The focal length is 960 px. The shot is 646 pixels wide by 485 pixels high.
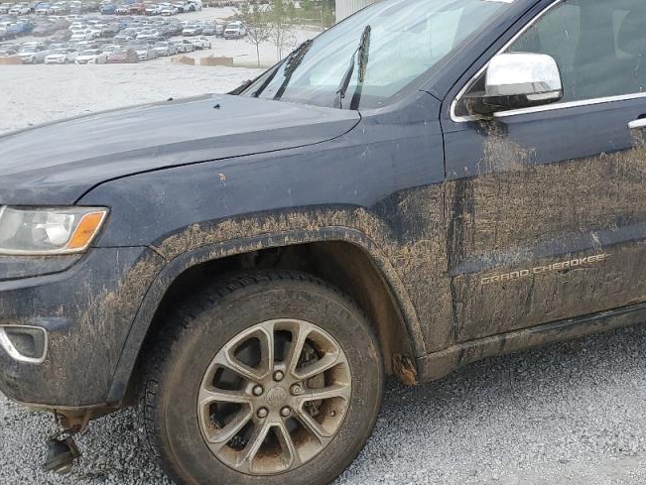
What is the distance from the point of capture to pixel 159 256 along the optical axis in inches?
124

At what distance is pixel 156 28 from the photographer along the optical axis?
69.5 metres

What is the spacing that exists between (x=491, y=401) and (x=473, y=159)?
1.30 meters

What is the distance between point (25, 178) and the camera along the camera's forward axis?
130 inches

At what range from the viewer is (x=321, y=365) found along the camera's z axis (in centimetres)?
343

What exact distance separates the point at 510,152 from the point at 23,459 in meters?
2.30

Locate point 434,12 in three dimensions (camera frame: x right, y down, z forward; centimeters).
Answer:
(48, -99, 414)

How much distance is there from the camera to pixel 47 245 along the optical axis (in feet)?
10.4

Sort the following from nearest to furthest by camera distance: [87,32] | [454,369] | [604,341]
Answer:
[454,369], [604,341], [87,32]

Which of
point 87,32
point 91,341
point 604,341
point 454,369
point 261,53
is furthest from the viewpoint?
point 87,32

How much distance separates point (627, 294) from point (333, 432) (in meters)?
1.39

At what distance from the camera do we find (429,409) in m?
4.26

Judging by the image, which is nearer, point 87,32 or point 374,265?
point 374,265

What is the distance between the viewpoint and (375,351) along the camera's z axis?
11.6 ft

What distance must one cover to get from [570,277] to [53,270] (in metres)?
1.91

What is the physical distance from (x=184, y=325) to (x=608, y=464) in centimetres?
171

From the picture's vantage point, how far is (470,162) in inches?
138

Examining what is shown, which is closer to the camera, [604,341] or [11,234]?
[11,234]

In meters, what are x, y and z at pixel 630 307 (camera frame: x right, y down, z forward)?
(1.31, 0.28, 3.95)

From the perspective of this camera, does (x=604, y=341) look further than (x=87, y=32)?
No

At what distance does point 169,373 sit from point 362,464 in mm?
965

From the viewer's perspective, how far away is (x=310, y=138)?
3411 mm

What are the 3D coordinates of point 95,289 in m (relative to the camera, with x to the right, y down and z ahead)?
(-0.71, 0.15, 3.12)
